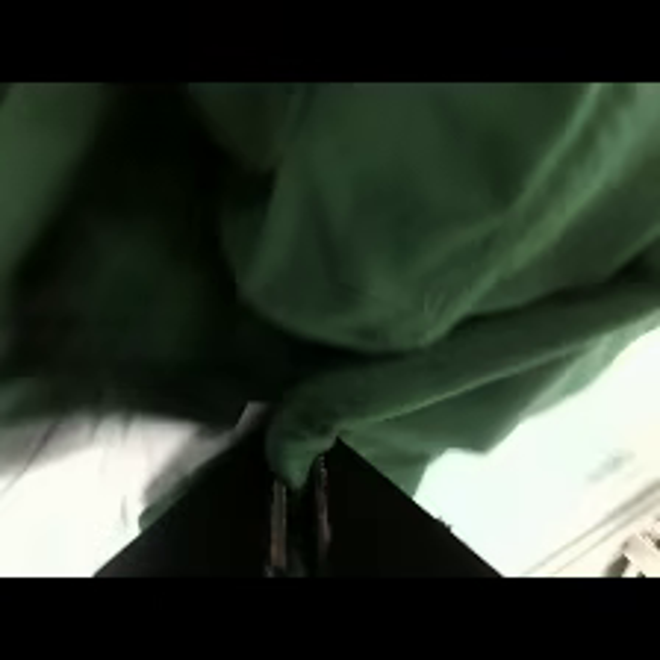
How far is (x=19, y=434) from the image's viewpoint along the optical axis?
13.4cm

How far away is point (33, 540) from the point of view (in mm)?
149

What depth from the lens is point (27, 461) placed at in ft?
0.454

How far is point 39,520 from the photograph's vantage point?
0.147 m

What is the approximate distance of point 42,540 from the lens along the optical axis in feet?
0.493
